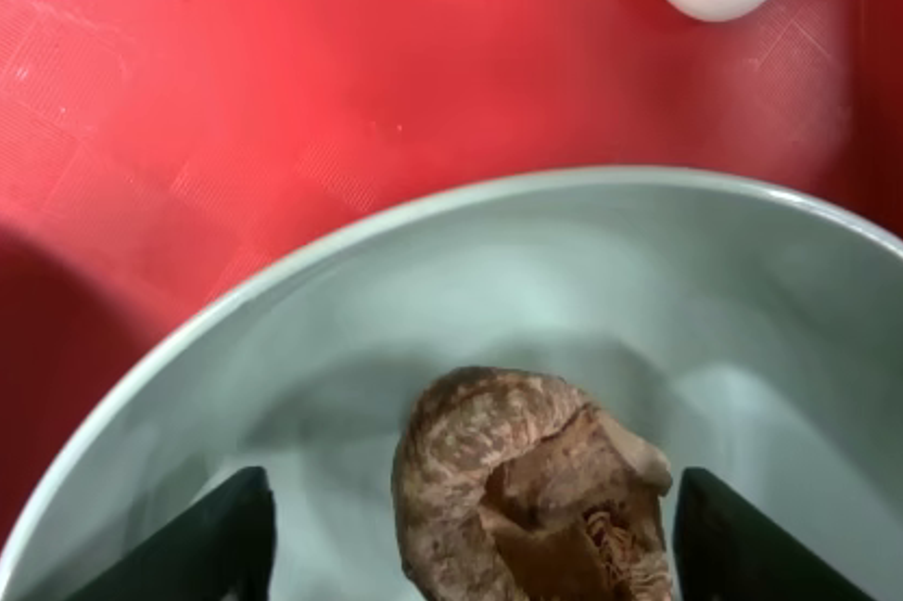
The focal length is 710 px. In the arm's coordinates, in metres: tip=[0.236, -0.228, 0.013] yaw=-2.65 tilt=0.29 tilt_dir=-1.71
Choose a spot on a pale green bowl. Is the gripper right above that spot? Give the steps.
Pale green bowl: pixel (767, 333)
Spot straight below the gripper: (474, 504)
Error right in the image ≈ 0.048 m
Error up in the image ≈ 0.019 m
Image right, in the arm's axes = (cos(yaw), sin(yaw)) = (cos(-2.65), sin(-2.65)) = (-0.882, -0.472)
Image up, in the arm's axes = (-sin(yaw), cos(yaw)) = (0.472, -0.882)
Move = error right * image right + error up * image up = 0.048 * (-0.882, -0.472) + 0.019 * (0.472, -0.882) = (-0.033, -0.039) m
Target = tip + move = (0.236, -0.228) + (-0.033, -0.039) = (0.203, -0.267) m
Distance to move = sqrt((-0.033)^2 + (-0.039)^2) = 0.051 m
Lined up (within 0.02 m)? 0.051 >= 0.02, so no
